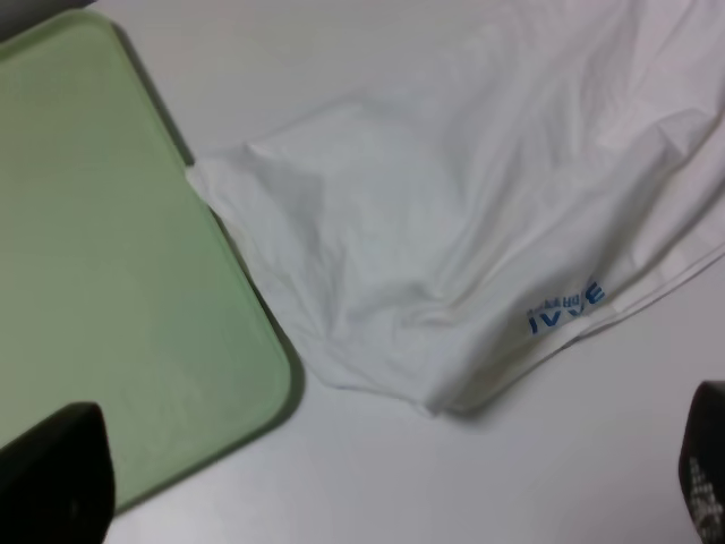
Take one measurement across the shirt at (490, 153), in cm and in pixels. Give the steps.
Actual size ~ 23.2 cm
Opposite edges: (436, 53), (588, 336)
Apparent size = sqrt((588 - 436)**2 + (336 - 53)**2) = 321 px
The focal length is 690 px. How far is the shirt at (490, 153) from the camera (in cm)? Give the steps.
Distance from the camera = focal length * actual size / apparent size = 690 * 23.2 / 321 = 49.9 cm
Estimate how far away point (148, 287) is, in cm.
48.3
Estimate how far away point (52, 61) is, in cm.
55.5
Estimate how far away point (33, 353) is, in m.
0.478
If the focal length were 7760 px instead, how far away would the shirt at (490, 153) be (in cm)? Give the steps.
Distance from the camera = focal length * actual size / apparent size = 7760 * 23.2 / 321 = 560.8 cm
